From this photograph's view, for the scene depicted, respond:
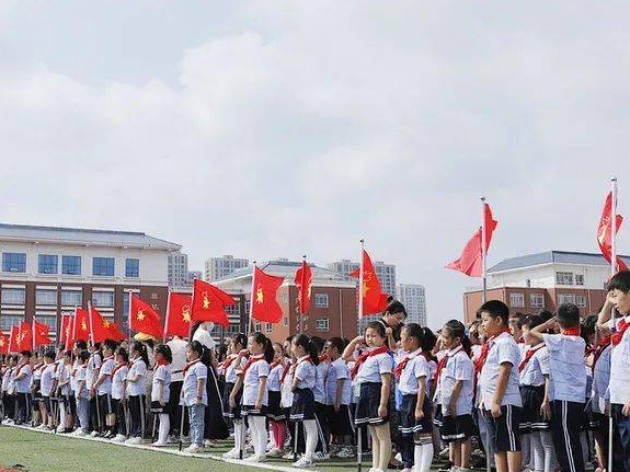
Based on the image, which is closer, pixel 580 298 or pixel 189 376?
pixel 189 376

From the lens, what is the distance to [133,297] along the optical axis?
69.0 ft

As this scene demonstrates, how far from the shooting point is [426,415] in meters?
8.81

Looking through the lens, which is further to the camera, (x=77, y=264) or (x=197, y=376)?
(x=77, y=264)

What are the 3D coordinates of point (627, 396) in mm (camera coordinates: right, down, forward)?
(2313, 1191, 6747)

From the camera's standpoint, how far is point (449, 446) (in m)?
10.1

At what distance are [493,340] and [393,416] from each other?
2.78 metres

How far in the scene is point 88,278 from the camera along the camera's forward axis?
2612 inches

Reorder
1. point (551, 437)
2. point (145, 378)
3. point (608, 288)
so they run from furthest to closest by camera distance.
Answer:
point (145, 378), point (551, 437), point (608, 288)

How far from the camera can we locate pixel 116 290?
2630 inches

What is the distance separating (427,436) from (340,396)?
3.47 m

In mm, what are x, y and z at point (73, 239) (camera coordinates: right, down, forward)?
(-17572, 227, 66474)

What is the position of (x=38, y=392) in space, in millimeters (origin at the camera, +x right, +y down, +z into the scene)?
(-6044, 3424, 20144)

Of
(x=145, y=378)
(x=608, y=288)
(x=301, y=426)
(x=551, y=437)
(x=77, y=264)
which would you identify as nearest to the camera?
(x=608, y=288)

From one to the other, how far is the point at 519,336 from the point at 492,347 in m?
1.20

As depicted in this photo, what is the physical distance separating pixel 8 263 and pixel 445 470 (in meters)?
59.3

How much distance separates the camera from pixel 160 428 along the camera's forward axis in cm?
1431

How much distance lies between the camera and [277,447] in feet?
42.2

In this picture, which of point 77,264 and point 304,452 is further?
point 77,264

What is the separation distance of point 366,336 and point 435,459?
88.5 inches

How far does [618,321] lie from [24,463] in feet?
24.9

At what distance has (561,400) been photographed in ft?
25.7

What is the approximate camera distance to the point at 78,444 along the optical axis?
47.8 ft
